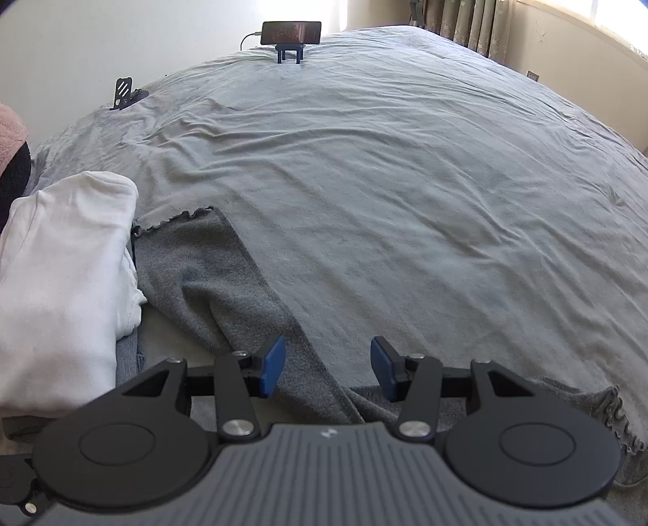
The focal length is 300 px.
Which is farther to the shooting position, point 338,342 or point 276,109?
point 276,109

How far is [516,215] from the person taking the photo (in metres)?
0.30

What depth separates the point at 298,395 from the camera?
0.17 metres

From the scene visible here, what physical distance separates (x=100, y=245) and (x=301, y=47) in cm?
72.9

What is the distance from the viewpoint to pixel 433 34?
985 mm

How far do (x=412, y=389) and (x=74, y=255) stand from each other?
25.5 centimetres

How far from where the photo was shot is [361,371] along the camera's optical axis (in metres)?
0.20

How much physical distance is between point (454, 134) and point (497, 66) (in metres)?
0.86

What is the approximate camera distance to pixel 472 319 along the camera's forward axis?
221 mm

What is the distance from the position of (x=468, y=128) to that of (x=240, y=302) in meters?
0.45

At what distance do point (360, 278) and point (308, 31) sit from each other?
73.5 centimetres

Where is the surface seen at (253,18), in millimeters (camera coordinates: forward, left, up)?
(1119, 376, 1299)

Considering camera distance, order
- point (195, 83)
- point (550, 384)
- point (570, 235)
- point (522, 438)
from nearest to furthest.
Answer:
point (522, 438) < point (550, 384) < point (570, 235) < point (195, 83)

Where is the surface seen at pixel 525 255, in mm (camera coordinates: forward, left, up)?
(259, -203, 14)

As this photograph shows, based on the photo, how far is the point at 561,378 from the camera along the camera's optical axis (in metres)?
0.19

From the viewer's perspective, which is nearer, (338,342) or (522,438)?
(522,438)

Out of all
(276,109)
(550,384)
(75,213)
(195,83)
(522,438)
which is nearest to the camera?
(522,438)

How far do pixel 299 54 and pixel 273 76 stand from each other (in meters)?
0.17

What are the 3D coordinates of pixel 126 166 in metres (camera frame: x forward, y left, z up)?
(0.359, 0.299, 0.154)

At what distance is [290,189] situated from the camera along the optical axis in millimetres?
309

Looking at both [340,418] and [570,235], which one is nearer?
[340,418]

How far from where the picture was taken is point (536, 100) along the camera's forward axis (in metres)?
0.61

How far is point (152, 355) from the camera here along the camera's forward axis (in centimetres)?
19.6
